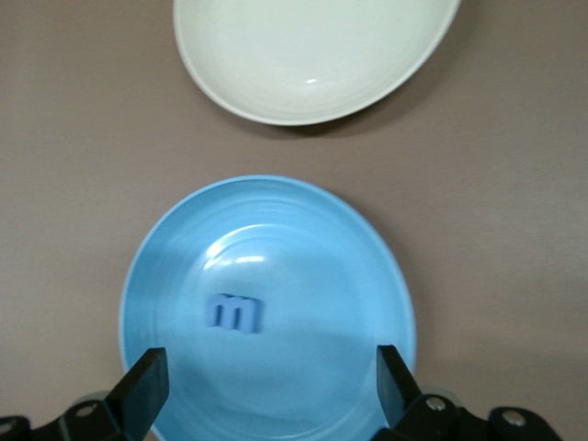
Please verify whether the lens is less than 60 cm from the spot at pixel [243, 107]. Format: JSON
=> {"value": true}
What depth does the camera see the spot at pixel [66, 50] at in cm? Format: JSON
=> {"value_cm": 33.3}
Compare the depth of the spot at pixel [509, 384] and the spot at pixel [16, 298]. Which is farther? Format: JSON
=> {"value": "spot at pixel [16, 298]"}
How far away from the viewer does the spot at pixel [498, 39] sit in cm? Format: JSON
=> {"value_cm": 22.7}
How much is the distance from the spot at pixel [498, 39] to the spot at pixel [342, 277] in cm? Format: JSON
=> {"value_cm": 18.5}
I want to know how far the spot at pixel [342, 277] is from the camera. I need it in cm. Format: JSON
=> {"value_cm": 23.7}
